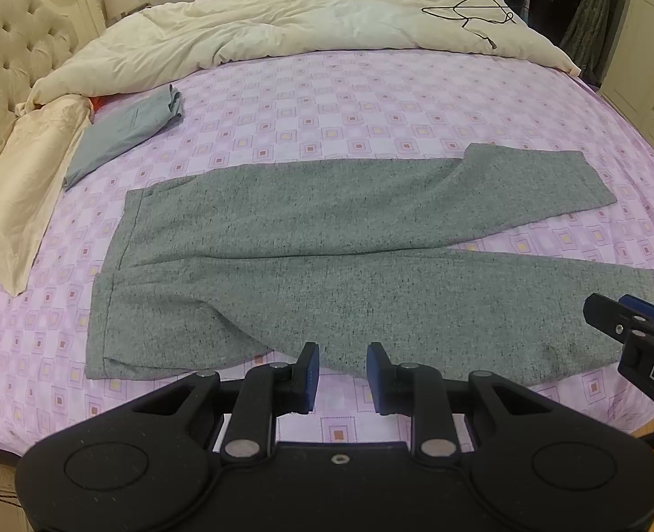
(1) Of the two, the surface at (271, 511) and the surface at (198, 168), which one is farther back? Return JSON.
Solution: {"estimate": "surface at (198, 168)"}
(2) Does the surface at (536, 75) appear deeper in the image than the surface at (214, 305)? Return JSON.
Solution: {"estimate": true}
(3) I'd like the distance from the camera to the surface at (201, 468). Measure in m. Return JSON.
Solution: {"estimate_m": 0.051}
(4) Of the two, the surface at (552, 160) and the surface at (327, 303), which is closest to the camera? Return JSON.
Solution: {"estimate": "surface at (327, 303)"}
